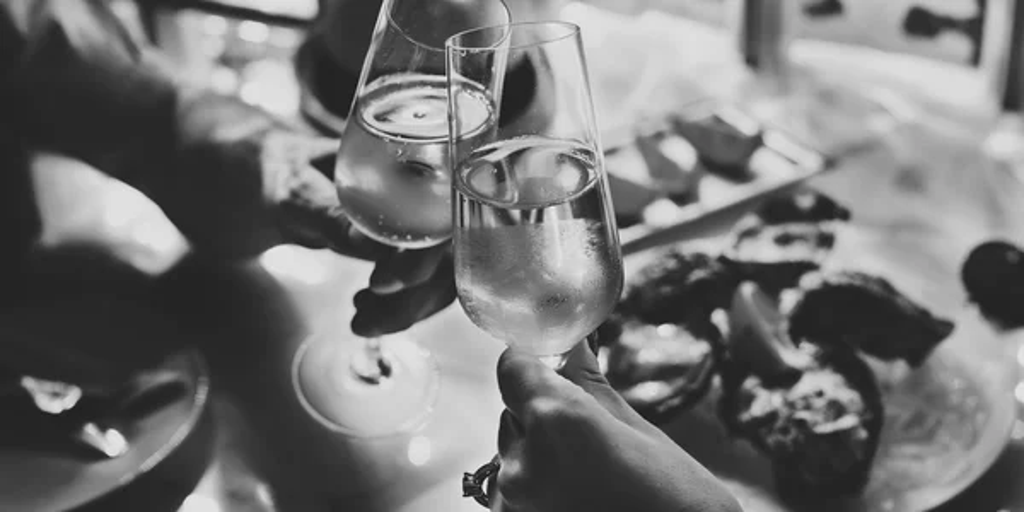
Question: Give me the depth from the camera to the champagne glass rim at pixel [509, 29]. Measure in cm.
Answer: It's about 55.5 cm away.

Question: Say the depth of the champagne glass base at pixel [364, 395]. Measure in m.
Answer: 0.700 m or so.

